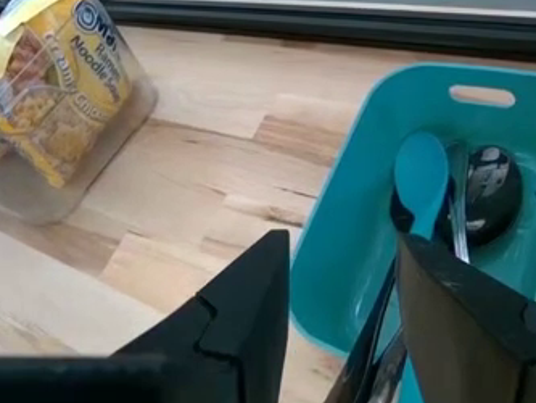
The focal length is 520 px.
To line up with the gripper, the teal bin located at (433, 97) must be moved to the left in this image.
Toward the teal bin located at (433, 97), the blue spoon located at (422, 168) must move in the image in this vertical direction: up.
For the blue spoon located at (422, 168) to be centred across the width of the image, it must move to the left.
